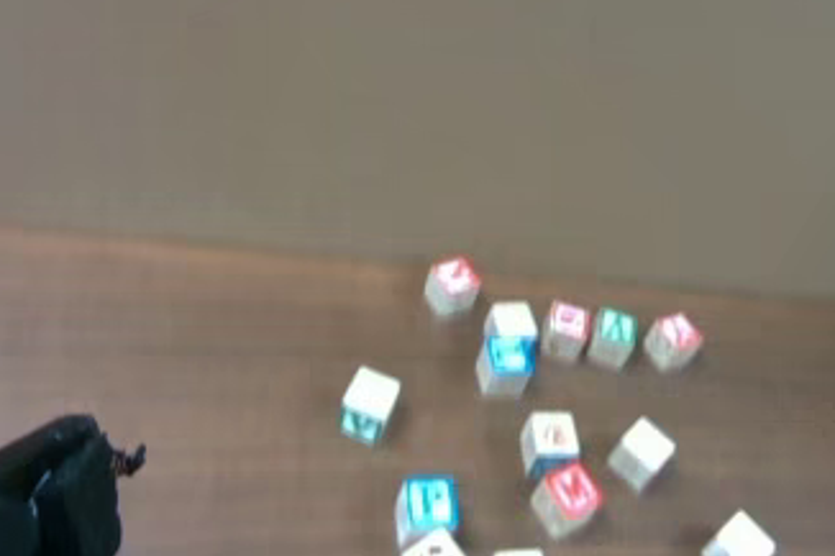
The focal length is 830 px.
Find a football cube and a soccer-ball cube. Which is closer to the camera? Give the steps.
Football cube: pixel (569, 316), depth ~ 63.4 cm
Soccer-ball cube: pixel (375, 390), depth ~ 53.8 cm
Compare the depths: 53.8 < 63.4
Closer to the camera: soccer-ball cube
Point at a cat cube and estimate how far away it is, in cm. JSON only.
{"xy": [738, 549], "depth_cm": 52.6}
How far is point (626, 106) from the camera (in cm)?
60.0
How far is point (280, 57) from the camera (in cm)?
53.4
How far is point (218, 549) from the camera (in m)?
0.464
